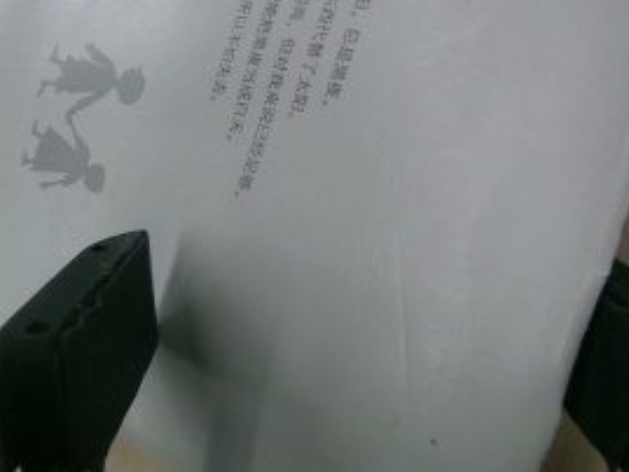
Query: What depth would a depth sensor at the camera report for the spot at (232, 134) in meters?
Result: 0.112 m.
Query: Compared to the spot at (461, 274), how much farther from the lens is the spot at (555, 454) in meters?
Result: 0.037 m.
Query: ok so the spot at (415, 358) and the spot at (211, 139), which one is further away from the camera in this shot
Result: The spot at (211, 139).
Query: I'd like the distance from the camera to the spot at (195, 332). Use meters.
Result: 0.100 m.
